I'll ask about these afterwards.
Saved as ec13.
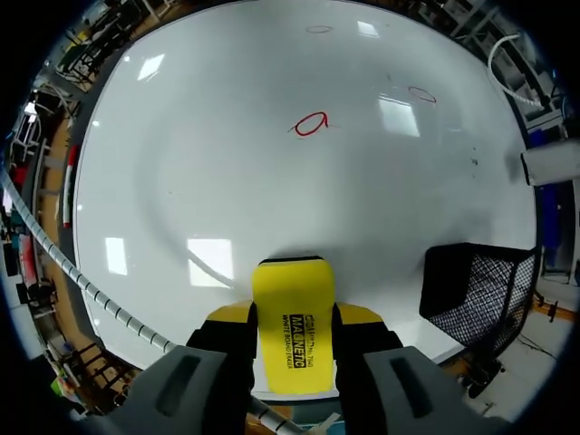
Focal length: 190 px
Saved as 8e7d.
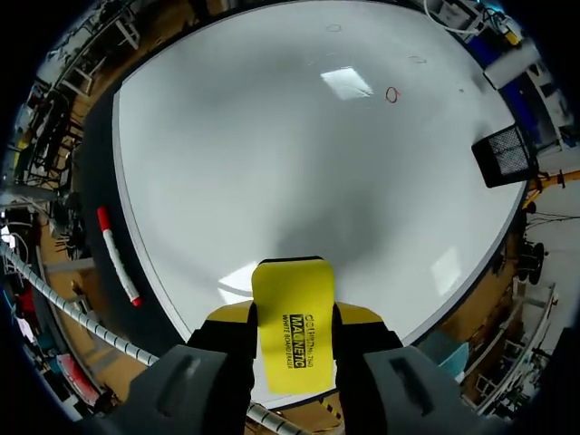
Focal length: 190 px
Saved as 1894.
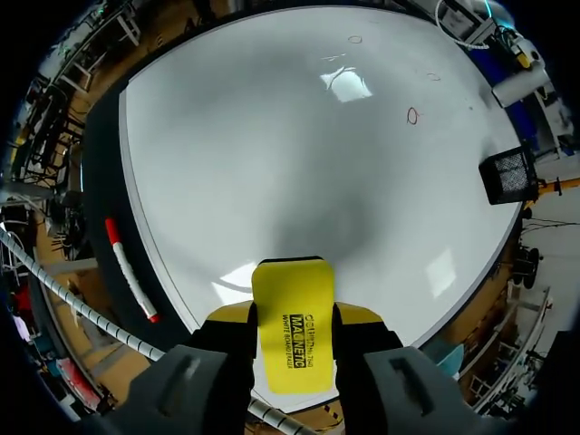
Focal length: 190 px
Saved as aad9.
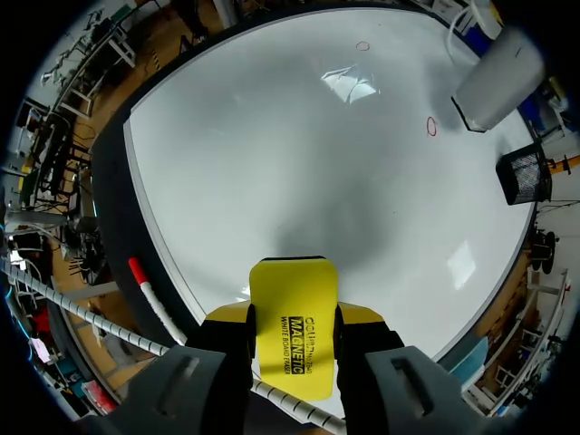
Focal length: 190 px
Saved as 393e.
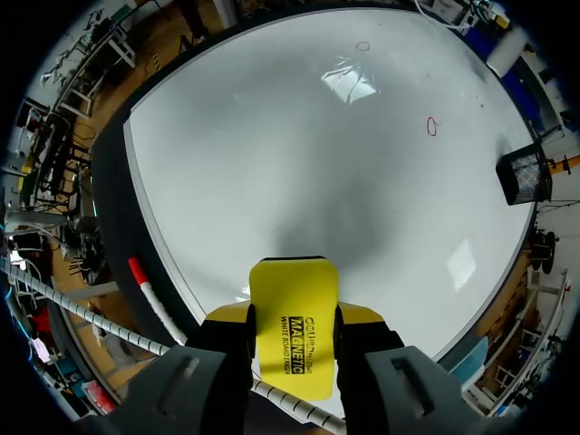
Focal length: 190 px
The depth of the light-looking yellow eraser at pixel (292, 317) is 9.0 cm.
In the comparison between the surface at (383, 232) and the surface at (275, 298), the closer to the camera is the surface at (275, 298).
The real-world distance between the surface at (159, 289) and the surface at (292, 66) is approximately 32.3 cm.
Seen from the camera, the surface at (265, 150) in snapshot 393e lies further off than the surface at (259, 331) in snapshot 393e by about 8.9 cm.
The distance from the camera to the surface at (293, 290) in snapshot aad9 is 9.8 cm.
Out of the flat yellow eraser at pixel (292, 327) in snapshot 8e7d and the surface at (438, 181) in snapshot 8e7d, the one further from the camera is the surface at (438, 181) in snapshot 8e7d.
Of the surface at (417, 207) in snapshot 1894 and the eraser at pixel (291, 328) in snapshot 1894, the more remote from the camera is the surface at (417, 207) in snapshot 1894.
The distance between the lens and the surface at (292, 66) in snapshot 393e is 18.5 cm.
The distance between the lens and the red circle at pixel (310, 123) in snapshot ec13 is 14.4 cm.
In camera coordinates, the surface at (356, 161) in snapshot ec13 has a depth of 14.4 cm.
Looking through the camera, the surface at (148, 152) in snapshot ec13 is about 14.1 cm away.
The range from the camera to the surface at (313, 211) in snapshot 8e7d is 16.8 cm.
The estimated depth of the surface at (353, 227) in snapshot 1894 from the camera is 17.5 cm.
